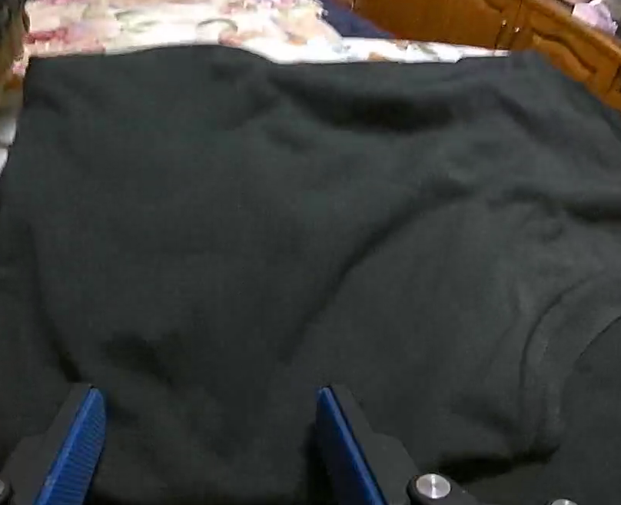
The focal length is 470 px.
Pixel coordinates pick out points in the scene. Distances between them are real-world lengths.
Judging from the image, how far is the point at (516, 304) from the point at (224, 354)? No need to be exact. 13 cm
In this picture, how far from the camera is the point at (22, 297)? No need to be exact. 13 cm
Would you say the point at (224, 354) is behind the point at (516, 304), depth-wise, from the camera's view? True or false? false
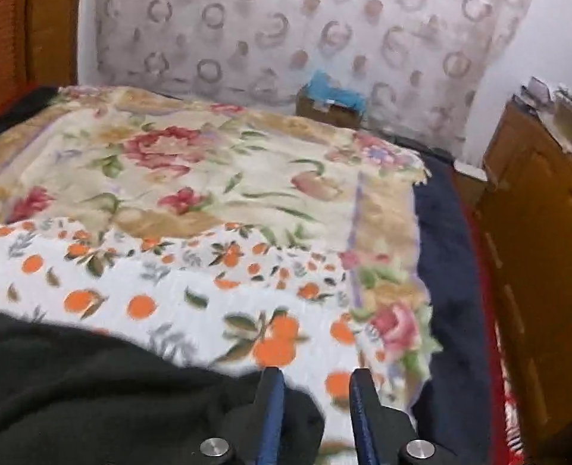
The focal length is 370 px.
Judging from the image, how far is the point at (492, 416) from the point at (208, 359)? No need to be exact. 51 cm
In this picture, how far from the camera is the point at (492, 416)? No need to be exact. 48 cm
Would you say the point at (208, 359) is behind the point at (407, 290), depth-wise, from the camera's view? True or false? false
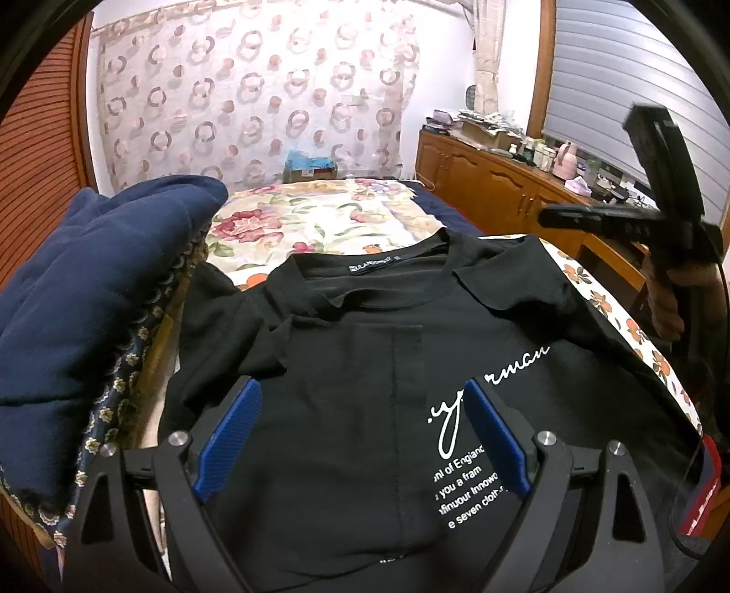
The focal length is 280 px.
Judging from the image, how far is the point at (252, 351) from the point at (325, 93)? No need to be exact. 197 cm
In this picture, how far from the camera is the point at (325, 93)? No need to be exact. 150 cm
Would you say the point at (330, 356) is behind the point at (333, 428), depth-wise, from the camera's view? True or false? true
